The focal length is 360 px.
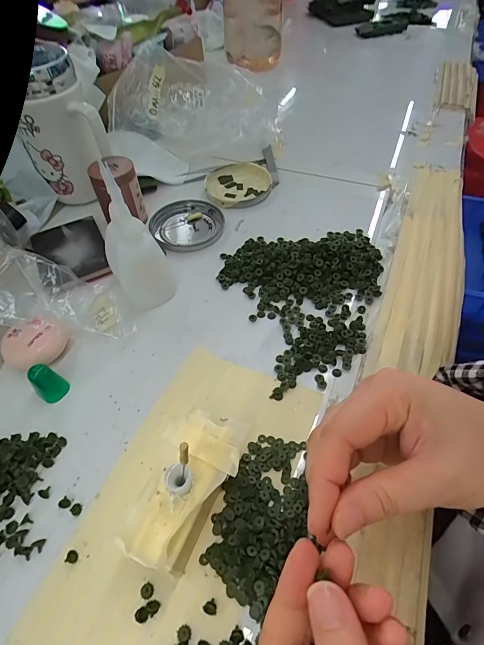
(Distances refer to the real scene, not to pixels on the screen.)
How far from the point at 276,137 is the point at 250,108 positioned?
51 mm

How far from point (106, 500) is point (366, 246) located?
30.8cm

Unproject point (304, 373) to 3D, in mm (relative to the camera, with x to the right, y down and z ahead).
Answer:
(49, 39, 283)

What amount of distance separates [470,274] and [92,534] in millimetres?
931

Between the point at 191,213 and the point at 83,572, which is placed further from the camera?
the point at 191,213

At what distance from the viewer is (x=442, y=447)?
0.559 feet

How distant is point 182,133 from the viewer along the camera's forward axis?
0.461 metres

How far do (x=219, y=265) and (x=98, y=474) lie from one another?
0.688 feet

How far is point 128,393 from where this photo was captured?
0.911 feet

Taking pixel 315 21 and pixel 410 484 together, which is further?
pixel 315 21

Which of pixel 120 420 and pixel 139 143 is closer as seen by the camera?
pixel 120 420

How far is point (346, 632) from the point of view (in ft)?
0.453

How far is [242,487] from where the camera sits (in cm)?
23.0

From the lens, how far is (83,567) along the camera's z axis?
21.0 centimetres

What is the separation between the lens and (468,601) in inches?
10.47

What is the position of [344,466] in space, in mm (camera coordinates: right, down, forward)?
(48, 67, 169)

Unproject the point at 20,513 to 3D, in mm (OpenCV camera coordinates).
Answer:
(-139, 120, 228)

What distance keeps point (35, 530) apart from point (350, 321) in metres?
0.270

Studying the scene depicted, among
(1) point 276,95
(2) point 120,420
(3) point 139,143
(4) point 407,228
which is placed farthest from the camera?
(1) point 276,95

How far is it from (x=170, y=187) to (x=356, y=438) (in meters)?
0.381

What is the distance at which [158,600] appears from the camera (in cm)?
20.1

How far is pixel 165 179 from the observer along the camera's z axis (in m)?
0.453

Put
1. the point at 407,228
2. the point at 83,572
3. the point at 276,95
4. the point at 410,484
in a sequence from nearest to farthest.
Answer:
1. the point at 410,484
2. the point at 83,572
3. the point at 407,228
4. the point at 276,95
